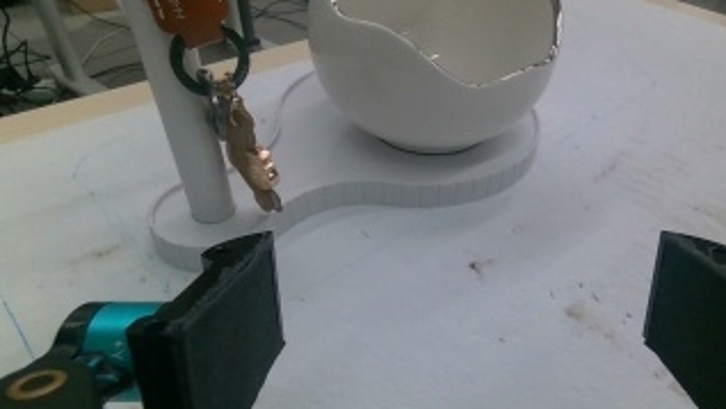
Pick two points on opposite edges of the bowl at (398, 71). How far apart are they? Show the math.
True size: about 11.9 cm
Opposite edges: (316, 67), (551, 67)
Apparent size = 551 - 316 = 235 px
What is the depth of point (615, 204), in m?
0.29
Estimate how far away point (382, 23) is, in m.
0.31
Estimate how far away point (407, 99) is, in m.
0.24
